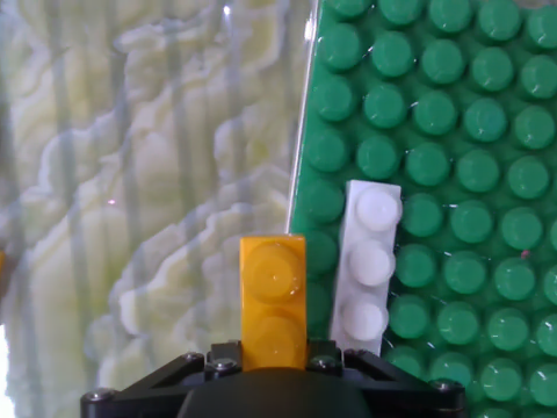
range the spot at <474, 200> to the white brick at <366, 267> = 84 millimeters
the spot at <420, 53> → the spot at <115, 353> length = 287 millimeters
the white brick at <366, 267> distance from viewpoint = 300 millimeters
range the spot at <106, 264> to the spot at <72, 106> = 113 millimeters
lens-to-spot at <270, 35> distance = 375 millimeters
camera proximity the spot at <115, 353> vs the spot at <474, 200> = The spot at <474, 200>
